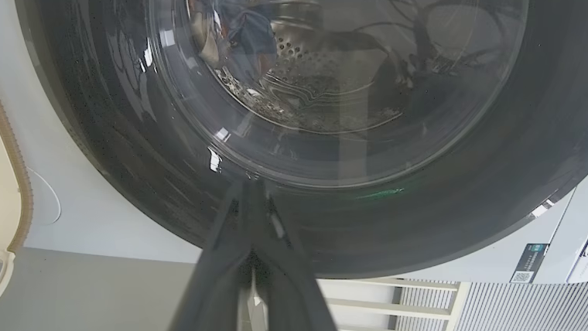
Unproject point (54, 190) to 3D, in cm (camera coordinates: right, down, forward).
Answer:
(-28.8, 3.2, 43.7)

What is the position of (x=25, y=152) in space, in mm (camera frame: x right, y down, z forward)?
(-306, -13, 404)

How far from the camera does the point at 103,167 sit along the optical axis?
0.347m

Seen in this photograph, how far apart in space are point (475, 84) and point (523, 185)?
0.305 ft

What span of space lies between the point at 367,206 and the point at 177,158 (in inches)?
7.23

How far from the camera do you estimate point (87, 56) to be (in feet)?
0.957

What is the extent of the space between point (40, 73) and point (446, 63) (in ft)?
1.136

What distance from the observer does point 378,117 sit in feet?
1.156

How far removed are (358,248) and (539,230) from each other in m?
0.182

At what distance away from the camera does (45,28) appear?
0.275 meters

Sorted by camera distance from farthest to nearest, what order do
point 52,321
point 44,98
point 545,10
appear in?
point 52,321 > point 44,98 > point 545,10

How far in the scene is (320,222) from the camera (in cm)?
37.6

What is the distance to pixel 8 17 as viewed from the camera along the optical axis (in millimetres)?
308

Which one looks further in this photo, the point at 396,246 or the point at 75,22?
the point at 396,246

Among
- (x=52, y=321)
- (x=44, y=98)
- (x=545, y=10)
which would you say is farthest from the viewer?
(x=52, y=321)

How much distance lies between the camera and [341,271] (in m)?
0.393

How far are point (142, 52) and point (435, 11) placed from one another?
0.796 feet

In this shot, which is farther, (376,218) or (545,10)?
(376,218)

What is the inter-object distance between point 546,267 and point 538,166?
6.39 inches

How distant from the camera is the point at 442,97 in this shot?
32.7 cm

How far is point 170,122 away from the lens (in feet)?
1.121

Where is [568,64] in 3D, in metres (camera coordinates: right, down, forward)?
(0.200, -0.073, 0.279)
